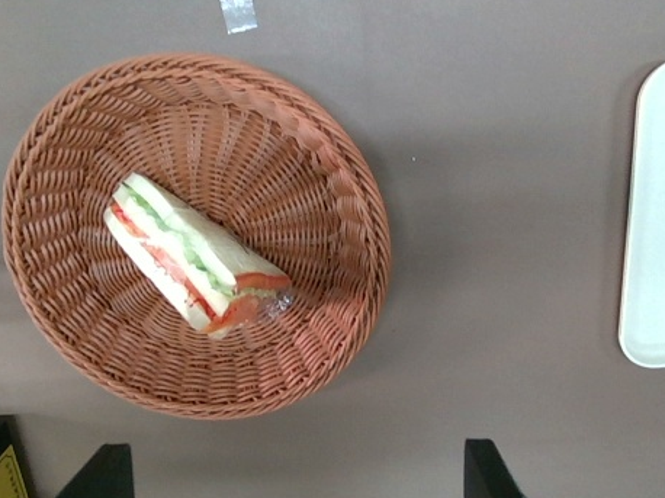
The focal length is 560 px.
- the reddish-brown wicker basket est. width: 0.295 m
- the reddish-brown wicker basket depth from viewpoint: 0.431 m
